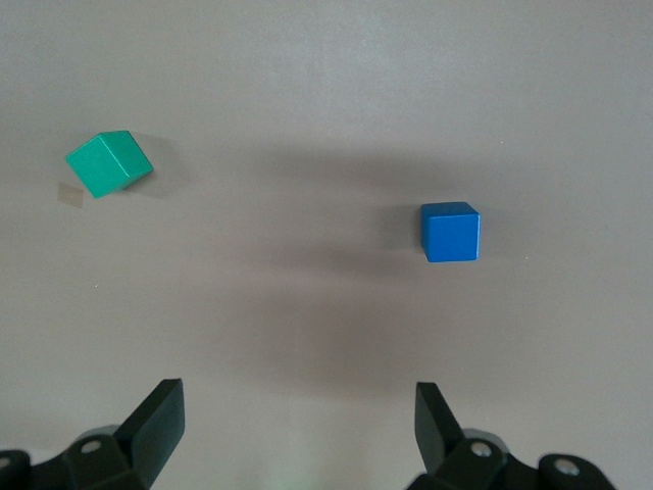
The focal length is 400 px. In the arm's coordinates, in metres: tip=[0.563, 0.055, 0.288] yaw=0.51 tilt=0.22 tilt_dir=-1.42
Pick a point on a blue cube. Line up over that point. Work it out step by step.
Blue cube: at (449, 232)
Going straight down, the gripper lands at: (336, 218)
Error right in the picture ≈ 0.113 m
Error up in the picture ≈ 0.000 m
Picture right, in the arm's axes = (cos(yaw), sin(yaw)) = (cos(0.51), sin(0.51)) = (0.873, 0.488)
Picture up, in the arm's axes = (-sin(yaw), cos(yaw)) = (-0.488, 0.873)
Move = error right × picture right + error up × picture up = 0.113 × (0.873, 0.488) + 0.000 × (-0.488, 0.873) = (0.099, 0.055) m
Goal = tip + move = (0.563, 0.055) + (0.099, 0.055) = (0.662, 0.110) m
Length of the move = √(0.099² + 0.055²) = 0.113 m
Lined up before the move (within 0.02 m)? 0.113 ≥ 0.02, so no
